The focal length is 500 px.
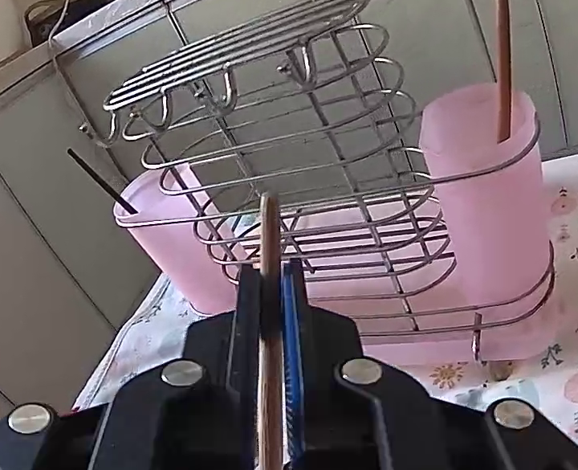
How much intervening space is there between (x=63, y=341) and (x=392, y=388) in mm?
1159

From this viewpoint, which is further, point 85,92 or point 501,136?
point 85,92

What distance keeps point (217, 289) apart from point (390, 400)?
0.284 meters

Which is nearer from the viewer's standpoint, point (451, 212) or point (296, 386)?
point (296, 386)

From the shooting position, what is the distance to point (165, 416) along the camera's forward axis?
7.5 cm

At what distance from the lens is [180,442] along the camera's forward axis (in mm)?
75

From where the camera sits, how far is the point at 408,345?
304mm

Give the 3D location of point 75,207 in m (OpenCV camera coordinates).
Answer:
(-0.540, -0.056, 1.180)

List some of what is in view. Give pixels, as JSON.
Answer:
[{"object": "pale wooden chopstick", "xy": [270, 423]}]

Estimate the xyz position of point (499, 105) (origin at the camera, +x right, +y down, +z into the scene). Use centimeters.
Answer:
(9.9, -5.7, 21.1)

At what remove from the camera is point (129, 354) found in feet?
1.462

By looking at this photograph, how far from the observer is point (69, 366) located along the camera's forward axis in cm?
107.9

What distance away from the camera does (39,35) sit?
133.5 cm

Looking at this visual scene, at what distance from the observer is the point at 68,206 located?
1157mm

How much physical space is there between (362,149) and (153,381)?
1.119 metres

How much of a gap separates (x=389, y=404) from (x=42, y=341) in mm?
1122

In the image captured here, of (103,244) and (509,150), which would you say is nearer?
(509,150)

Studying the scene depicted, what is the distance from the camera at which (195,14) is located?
1.020 m
